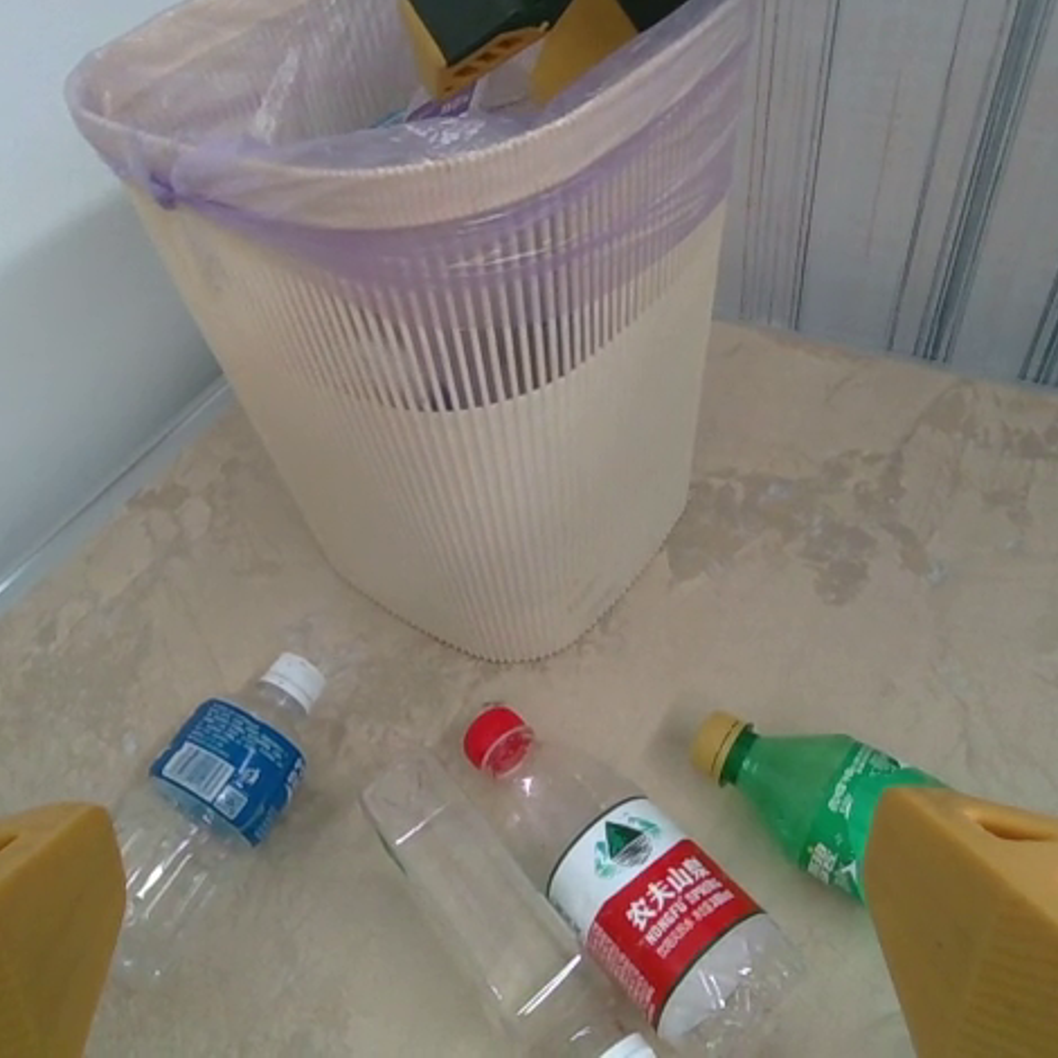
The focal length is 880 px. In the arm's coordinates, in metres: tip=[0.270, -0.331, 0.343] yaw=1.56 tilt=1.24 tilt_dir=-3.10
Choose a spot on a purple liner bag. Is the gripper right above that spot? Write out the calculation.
Purple liner bag: pixel (442, 192)
Spot straight below the gripper: below the image
Error right in the image ≈ -0.016 m
Error up in the image ≈ 0.213 m
Image right, in the arm's axes = (cos(yaw), sin(yaw)) = (cos(1.56), sin(1.56)) = (0.011, 1.000)
Image up, in the arm's axes = (-sin(yaw), cos(yaw)) = (-1.000, 0.011)
Move = error right * image right + error up * image up = -0.016 * (0.011, 1.000) + 0.213 * (-1.000, 0.011) = (-0.213, -0.014) m
Goal = tip + move = (0.270, -0.331) + (-0.213, -0.014) = (0.057, -0.345) m
Length of the move = sqrt((-0.213)^2 + (-0.014)^2) = 0.213 m
Lined up (within 0.02 m)? 0.213 >= 0.02, so no
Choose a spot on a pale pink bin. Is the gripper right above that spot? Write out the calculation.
Pale pink bin: pixel (464, 406)
Spot straight below the gripper: below the image
Error right in the image ≈ -0.024 m
Error up in the image ≈ 0.225 m
Image right, in the arm's axes = (cos(yaw), sin(yaw)) = (cos(1.56), sin(1.56)) = (0.011, 1.000)
Image up, in the arm's axes = (-sin(yaw), cos(yaw)) = (-1.000, 0.011)
Move = error right * image right + error up * image up = -0.024 * (0.011, 1.000) + 0.225 * (-1.000, 0.011) = (-0.225, -0.022) m
Goal = tip + move = (0.270, -0.331) + (-0.225, -0.022) = (0.045, -0.353) m
Length of the move = sqrt((-0.225)^2 + (-0.022)^2) = 0.226 m
Lined up (within 0.02 m)? 0.226 >= 0.02, so no
